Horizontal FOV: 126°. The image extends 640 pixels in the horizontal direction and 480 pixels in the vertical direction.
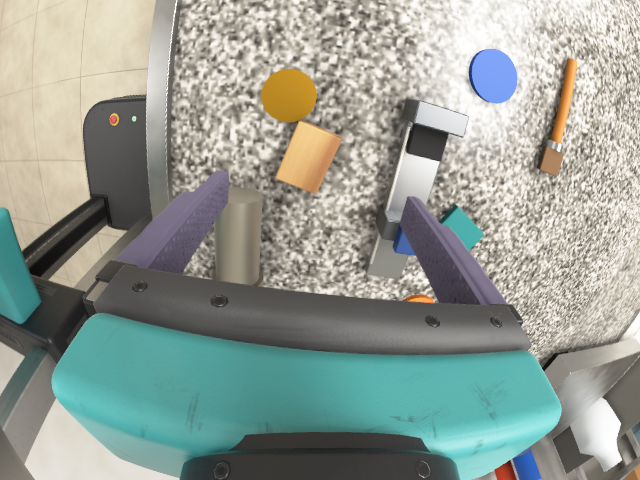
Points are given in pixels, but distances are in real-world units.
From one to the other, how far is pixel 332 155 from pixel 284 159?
5.2 cm

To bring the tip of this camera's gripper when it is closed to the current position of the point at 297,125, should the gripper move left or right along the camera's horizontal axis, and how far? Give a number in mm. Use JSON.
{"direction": "left", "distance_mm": 22}

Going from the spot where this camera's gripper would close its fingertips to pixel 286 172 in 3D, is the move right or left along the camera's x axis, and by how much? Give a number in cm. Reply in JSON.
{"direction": "left", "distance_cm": 3.5}

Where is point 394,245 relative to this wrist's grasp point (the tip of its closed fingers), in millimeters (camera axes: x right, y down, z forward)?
(86, 36, 116)

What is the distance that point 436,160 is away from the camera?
29.9 centimetres

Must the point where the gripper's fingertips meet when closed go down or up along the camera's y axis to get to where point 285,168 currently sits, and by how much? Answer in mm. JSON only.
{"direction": "up", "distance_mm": 48}

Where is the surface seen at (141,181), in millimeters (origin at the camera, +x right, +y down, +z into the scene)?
(-690, -226, 966)

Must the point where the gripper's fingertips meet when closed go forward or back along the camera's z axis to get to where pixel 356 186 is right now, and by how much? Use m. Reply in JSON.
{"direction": "forward", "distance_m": 0.135}

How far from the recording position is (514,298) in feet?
1.451

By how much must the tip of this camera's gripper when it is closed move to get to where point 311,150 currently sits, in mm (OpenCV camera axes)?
(-7, -65, 94)

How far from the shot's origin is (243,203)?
0.965 ft

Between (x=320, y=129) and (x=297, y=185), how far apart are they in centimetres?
6.7

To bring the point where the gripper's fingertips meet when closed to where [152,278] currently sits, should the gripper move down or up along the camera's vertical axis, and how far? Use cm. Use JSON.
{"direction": "down", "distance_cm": 4.1}

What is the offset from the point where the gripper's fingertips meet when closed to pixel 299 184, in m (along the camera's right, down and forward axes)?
(-0.021, -0.031, 0.113)

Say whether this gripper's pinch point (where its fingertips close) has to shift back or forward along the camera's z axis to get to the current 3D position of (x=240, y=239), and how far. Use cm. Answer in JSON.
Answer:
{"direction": "forward", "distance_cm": 10.5}

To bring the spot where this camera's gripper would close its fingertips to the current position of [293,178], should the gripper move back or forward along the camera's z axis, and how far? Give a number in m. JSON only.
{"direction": "forward", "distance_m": 0.109}

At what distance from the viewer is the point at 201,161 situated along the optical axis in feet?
1.056

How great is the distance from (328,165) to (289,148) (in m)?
0.046

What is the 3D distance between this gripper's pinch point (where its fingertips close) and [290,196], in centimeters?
14.7

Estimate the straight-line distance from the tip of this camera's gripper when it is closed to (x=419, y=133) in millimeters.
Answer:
157
